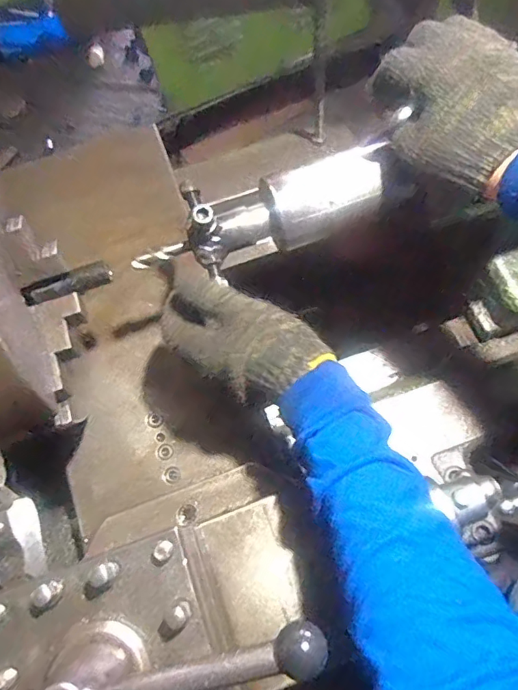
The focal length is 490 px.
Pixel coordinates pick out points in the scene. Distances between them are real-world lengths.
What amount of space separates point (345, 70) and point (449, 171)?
134.0 centimetres

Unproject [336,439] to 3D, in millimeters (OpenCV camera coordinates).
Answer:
(54, 66, 341)

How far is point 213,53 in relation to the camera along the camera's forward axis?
1399 millimetres

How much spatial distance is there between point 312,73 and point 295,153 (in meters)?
1.001

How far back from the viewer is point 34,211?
57.8 centimetres

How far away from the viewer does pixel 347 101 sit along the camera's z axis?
63.71 inches

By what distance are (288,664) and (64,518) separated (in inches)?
15.60

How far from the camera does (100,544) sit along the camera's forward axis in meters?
0.460

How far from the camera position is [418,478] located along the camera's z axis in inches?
13.47

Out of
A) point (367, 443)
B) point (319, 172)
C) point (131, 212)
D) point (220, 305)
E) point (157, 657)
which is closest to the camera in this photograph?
point (157, 657)

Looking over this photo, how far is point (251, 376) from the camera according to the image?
380mm

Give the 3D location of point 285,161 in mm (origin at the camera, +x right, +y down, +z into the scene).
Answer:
(37, -256, 695)

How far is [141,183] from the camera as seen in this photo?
627 millimetres

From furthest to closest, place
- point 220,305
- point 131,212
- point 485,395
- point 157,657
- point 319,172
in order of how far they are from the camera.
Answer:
point 485,395
point 131,212
point 319,172
point 220,305
point 157,657

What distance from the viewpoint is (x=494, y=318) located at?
0.623 meters

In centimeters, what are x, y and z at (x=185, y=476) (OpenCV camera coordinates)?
(-7.5, 13.3, 49.5)

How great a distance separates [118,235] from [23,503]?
13.27 inches

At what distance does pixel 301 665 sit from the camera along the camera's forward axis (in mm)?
219

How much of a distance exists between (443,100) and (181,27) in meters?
1.259

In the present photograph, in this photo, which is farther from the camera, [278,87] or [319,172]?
[278,87]

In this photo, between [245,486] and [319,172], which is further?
[245,486]

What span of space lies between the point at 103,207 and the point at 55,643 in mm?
476
